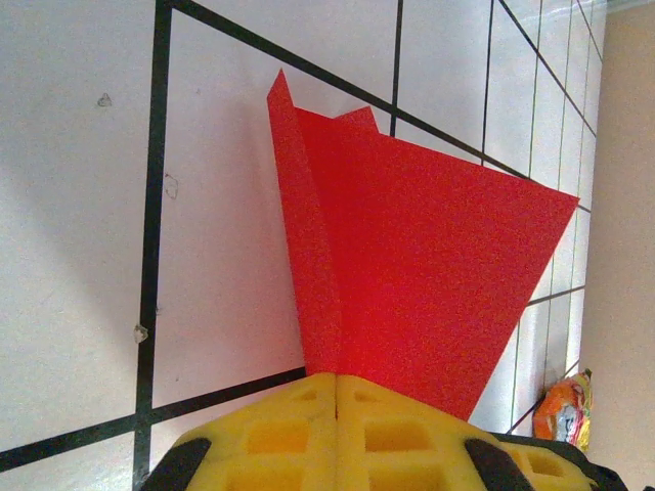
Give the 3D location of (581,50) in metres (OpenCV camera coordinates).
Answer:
(0.281, -0.216, 0.439)

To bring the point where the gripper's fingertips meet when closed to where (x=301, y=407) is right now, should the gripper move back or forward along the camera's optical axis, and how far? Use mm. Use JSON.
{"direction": "back", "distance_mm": 19}

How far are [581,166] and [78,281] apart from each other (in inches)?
21.17

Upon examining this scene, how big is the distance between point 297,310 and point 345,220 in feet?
0.113

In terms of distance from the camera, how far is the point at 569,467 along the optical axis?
0.136 metres

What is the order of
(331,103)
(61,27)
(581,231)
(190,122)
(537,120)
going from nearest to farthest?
(61,27) → (190,122) → (331,103) → (537,120) → (581,231)

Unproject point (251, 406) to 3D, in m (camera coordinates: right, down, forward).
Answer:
(-0.014, 0.029, 0.075)

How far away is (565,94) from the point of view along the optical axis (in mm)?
392

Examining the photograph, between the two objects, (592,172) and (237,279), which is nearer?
(237,279)

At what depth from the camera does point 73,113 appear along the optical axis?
8.1 cm

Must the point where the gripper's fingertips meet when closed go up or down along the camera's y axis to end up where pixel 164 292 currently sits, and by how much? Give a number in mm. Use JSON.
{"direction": "up", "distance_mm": 23}

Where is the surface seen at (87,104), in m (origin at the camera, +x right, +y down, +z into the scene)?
(-0.049, -0.030, 0.083)

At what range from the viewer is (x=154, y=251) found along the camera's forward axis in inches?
3.75

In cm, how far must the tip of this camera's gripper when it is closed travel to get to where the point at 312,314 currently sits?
3.2

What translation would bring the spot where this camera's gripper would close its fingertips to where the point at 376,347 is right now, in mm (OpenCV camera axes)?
(17, 2, 54)

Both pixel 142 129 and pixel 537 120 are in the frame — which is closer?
pixel 142 129

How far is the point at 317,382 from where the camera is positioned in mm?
85

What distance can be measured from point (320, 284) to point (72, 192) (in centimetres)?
6.5

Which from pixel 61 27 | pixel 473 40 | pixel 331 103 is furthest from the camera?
pixel 473 40

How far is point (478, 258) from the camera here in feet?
0.488

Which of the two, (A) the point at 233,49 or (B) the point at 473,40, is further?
(B) the point at 473,40

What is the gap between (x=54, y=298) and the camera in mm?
81

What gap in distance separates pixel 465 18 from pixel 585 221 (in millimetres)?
412

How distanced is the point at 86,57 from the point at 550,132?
377 mm

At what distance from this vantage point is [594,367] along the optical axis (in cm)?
58.1

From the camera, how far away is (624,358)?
559 millimetres
